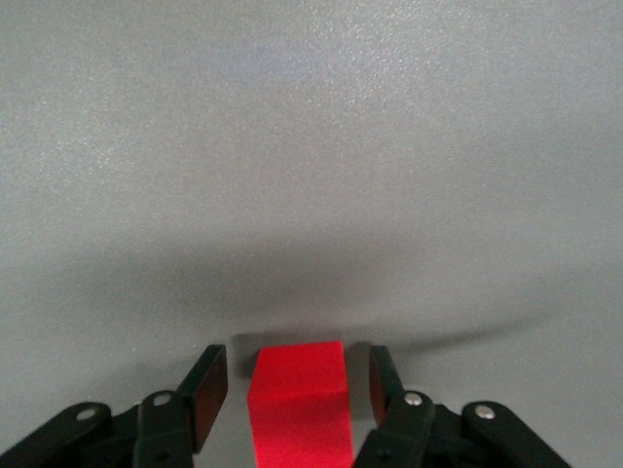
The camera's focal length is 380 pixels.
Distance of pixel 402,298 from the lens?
Approximately 15.8 cm.

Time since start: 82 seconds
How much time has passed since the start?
82 seconds have passed since the start.

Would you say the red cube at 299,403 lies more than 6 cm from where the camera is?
yep

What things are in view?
A red block, two black gripper fingers and a plain gray surface are in view.

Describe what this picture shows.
A bright red block sits between the two black fingers of a gripper, over a smooth gray surface with soft shadows.

